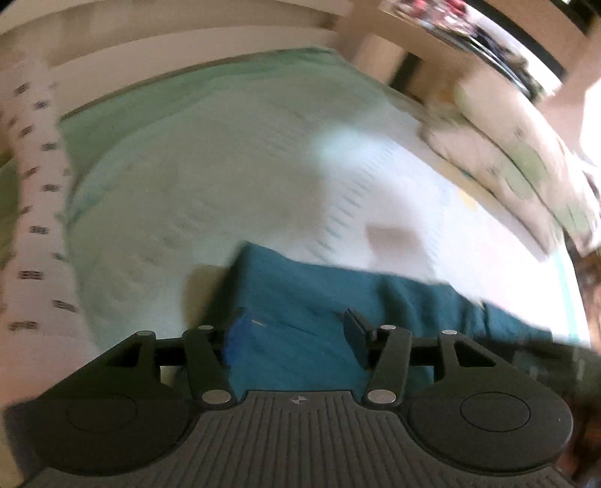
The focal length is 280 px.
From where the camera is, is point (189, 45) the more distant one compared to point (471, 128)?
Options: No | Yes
No
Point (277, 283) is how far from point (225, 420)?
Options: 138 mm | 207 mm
207 mm
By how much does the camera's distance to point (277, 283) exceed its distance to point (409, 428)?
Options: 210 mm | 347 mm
210 mm
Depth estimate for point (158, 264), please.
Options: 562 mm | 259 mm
259 mm
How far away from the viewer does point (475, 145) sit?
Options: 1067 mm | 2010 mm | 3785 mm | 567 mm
567 mm
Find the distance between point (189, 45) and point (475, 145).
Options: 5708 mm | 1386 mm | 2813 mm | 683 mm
683 mm
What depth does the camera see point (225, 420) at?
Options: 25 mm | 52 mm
52 mm
